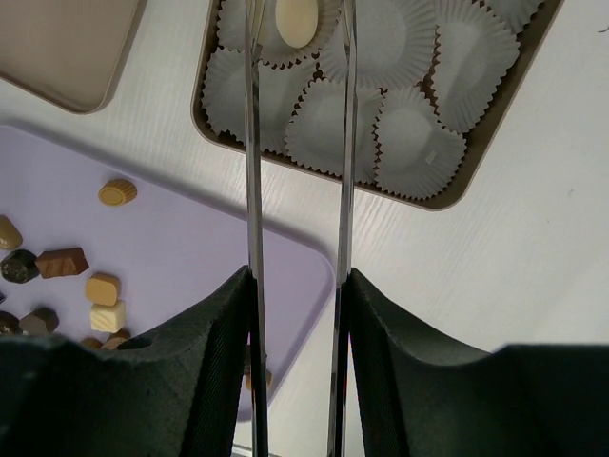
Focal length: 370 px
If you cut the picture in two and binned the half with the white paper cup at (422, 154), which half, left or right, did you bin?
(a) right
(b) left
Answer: a
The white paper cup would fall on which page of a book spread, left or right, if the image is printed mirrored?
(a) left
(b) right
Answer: a
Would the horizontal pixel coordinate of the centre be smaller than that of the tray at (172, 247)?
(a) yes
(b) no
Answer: b
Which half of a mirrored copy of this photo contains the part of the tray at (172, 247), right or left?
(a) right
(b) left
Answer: a
